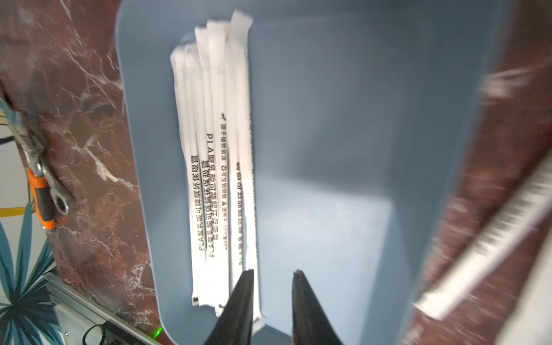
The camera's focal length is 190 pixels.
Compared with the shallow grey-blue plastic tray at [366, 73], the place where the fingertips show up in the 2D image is lower.
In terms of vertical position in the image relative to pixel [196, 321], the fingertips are further up.
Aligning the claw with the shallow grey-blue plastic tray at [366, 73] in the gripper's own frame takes 5.6 cm to the right and 8.4 cm up.
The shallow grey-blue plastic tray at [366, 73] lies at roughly 11.5 cm from the camera.
